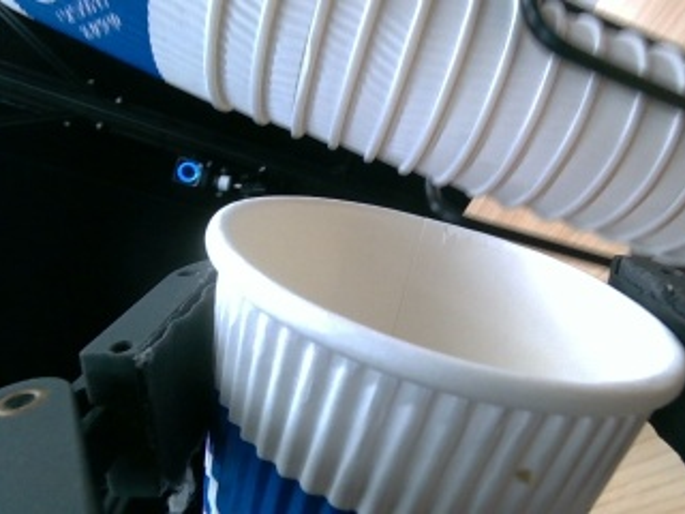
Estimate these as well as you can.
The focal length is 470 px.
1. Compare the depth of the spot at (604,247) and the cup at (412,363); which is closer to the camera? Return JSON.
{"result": "cup at (412,363)"}
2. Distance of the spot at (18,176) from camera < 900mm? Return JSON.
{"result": false}
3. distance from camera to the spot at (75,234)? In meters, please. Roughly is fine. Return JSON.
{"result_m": 1.37}
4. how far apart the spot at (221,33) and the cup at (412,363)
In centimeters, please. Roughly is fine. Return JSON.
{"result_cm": 14}
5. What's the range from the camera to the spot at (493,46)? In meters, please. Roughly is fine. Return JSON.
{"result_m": 0.15}
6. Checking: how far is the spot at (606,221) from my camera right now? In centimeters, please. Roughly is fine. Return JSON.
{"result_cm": 17}
